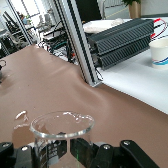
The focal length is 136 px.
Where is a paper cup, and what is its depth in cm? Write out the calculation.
Pixel: (161, 53)
Edge pixels: (161, 38), (161, 69)
Apparent span = 69 − 38 = 31 px
True span ≈ 10.2 cm
Depth = focal length × true span ÷ apparent span = 136 × 10.2 ÷ 31 = 44.7 cm
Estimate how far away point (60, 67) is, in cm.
70.3
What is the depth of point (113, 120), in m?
0.332
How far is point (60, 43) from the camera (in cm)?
101.4
